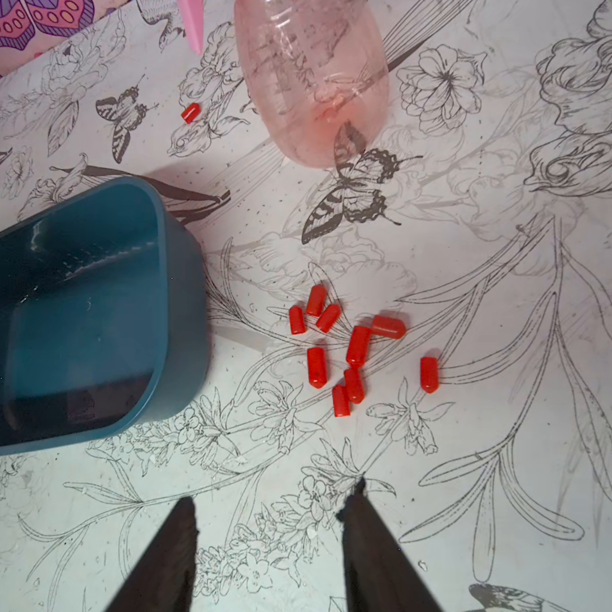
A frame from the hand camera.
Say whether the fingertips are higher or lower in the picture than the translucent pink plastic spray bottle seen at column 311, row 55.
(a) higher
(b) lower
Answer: b
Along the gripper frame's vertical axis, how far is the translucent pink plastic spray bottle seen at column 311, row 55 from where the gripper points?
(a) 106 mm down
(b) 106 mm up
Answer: b
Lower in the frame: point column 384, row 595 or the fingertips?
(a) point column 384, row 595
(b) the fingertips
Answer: a
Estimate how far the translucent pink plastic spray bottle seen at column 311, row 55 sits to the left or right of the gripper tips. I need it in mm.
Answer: 20 mm to the right
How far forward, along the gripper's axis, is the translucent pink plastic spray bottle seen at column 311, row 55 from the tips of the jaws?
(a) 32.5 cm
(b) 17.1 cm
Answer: b
